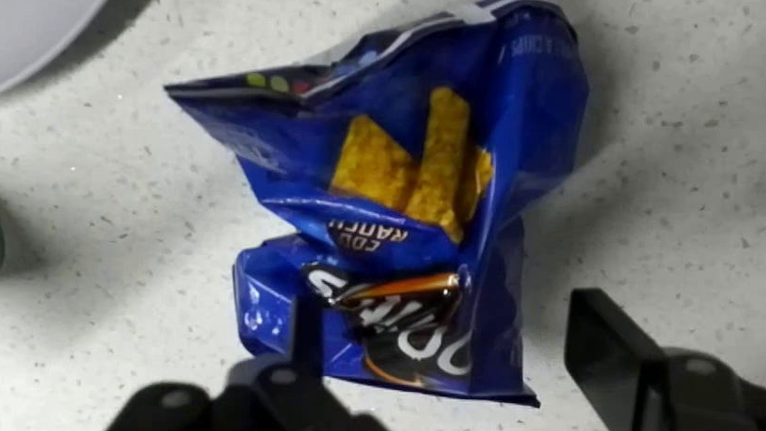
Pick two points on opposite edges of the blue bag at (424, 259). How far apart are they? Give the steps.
Physical size ≈ 11.1 cm
Opposite edges: (364, 37), (462, 396)
Size in pixels = √((462 - 364)² + (396 - 37)²) = 372 px
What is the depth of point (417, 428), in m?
0.297
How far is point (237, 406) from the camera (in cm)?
12.1
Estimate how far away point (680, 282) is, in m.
0.248
